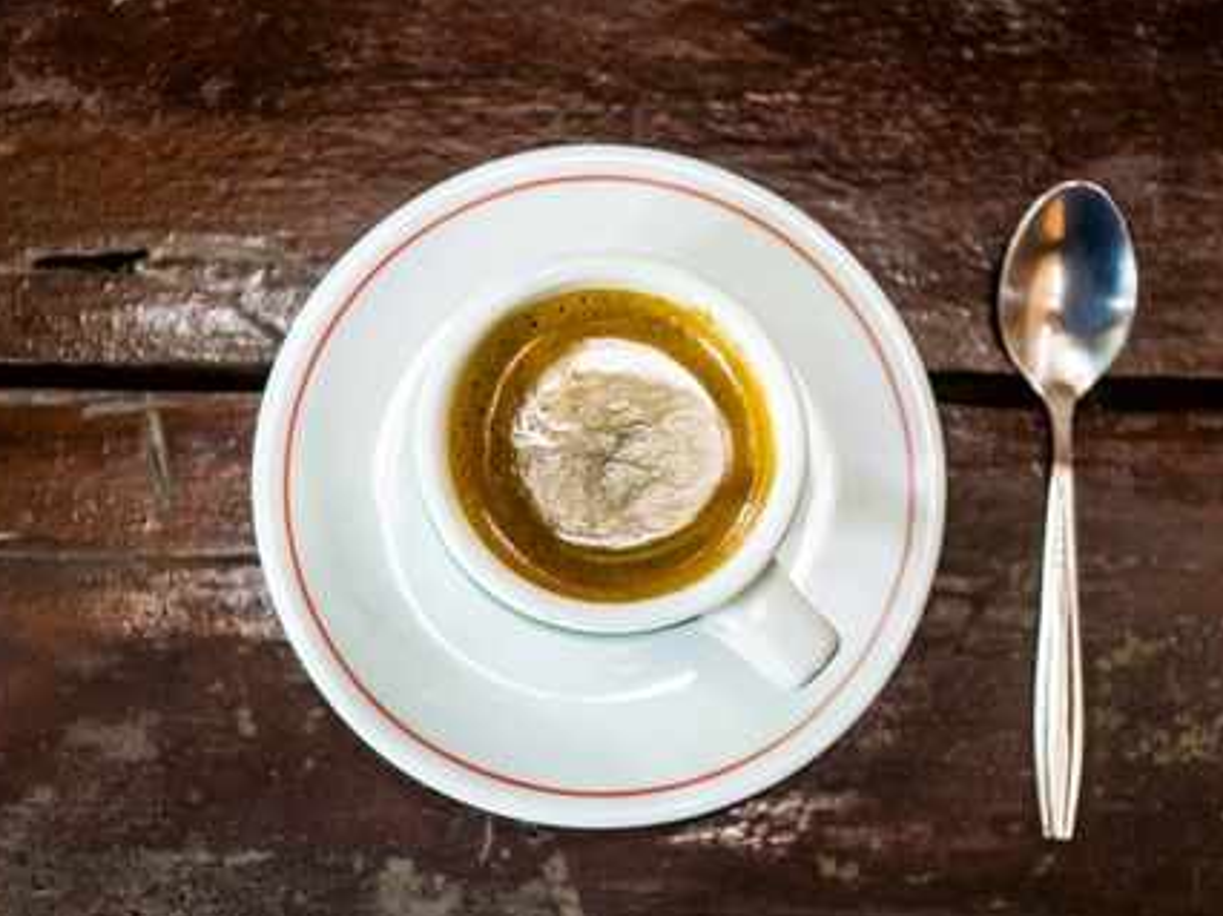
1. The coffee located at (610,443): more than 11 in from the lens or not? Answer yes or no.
Yes
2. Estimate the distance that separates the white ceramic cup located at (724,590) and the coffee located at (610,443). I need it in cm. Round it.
4 cm
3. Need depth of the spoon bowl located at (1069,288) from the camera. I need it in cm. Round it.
43 cm
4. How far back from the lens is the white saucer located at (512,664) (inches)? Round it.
16 in
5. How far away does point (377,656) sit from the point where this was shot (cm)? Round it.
41 cm
